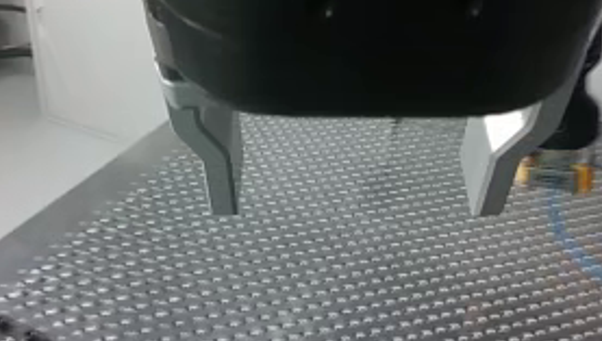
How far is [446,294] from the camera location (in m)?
0.613

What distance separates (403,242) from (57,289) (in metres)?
0.330

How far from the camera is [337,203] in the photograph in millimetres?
718

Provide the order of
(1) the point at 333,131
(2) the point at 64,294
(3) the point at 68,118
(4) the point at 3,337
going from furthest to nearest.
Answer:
(3) the point at 68,118 → (1) the point at 333,131 → (2) the point at 64,294 → (4) the point at 3,337

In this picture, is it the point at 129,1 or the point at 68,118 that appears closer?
the point at 129,1

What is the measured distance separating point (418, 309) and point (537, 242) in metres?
0.180

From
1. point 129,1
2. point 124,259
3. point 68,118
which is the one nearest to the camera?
point 124,259

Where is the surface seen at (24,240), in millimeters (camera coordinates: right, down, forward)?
(-260, 65, 626)

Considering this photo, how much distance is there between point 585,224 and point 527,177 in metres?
0.162

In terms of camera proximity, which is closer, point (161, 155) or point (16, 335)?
point (16, 335)

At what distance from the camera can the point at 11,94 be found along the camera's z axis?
2.257m

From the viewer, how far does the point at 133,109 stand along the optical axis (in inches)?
76.89

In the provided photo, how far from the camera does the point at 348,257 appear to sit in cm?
64.5

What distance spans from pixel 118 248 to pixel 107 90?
141.6cm

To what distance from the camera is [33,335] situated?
1.718 ft

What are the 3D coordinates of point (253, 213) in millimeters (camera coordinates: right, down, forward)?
(-50, 46, 691)

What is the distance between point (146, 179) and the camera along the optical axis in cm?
72.8

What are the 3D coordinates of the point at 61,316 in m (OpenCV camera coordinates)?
(-0.198, 0.121, 0.553)

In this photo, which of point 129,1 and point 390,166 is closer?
point 390,166

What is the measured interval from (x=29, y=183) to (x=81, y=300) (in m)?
1.422

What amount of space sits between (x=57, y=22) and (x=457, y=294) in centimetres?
163.3

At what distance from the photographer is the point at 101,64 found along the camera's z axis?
6.269 ft

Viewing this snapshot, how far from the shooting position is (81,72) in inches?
77.04
